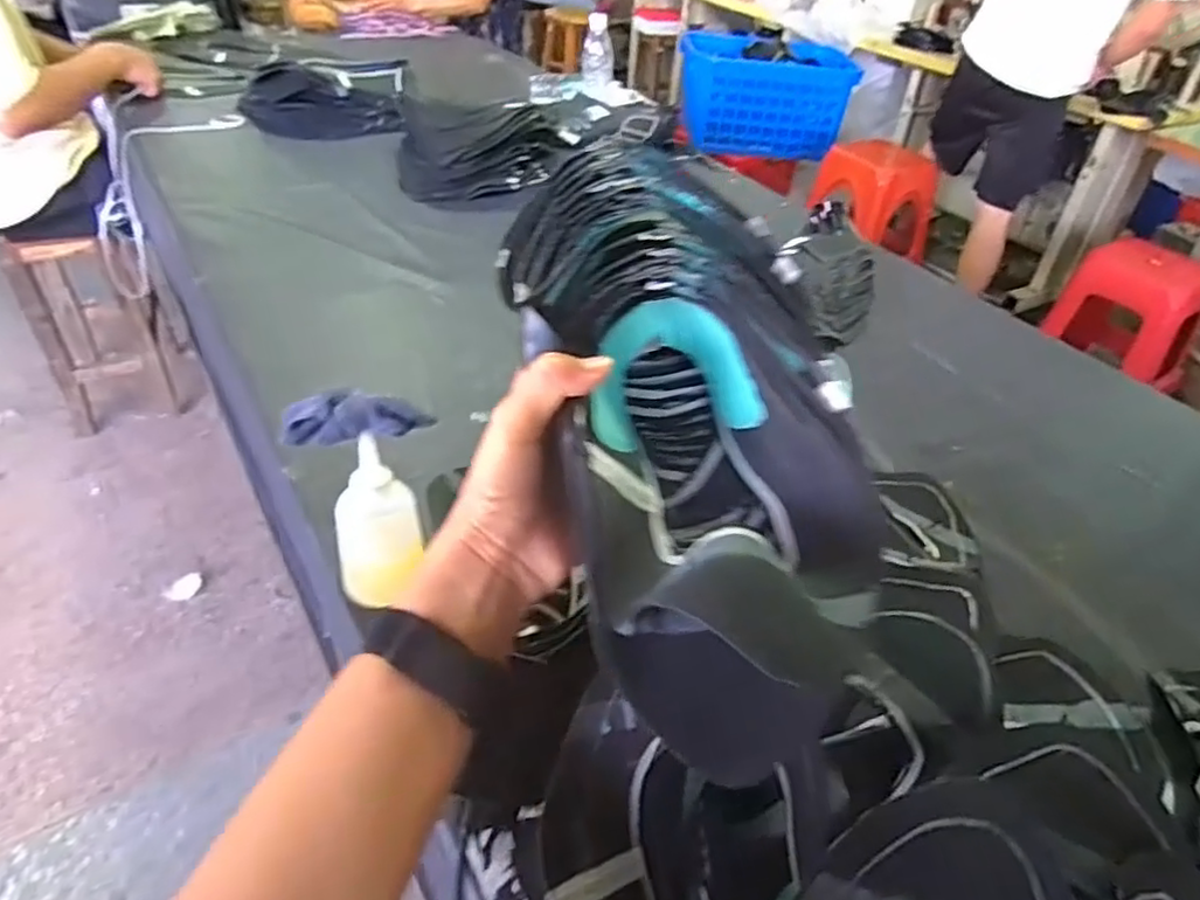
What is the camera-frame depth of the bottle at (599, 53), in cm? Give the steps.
Edge pixels: (597, 11), (597, 84)
True size across the view ~ 16.4 cm
Size in the image = 84 - 11 = 73 px
Focal length ~ 740 px
Distance from the camera = focal length * true size / size in the image = 740 * 16.4 / 73 = 166.2 cm
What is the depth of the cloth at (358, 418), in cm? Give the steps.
Edge pixels: (283, 441), (435, 419)
True size across the view ~ 10.7 cm
Size in the image = sqrt((435 - 283)**2 + (441 - 419)**2) = 154 px
Distance from the camera = focal length * true size / size in the image = 740 * 10.7 / 154 = 51.4 cm
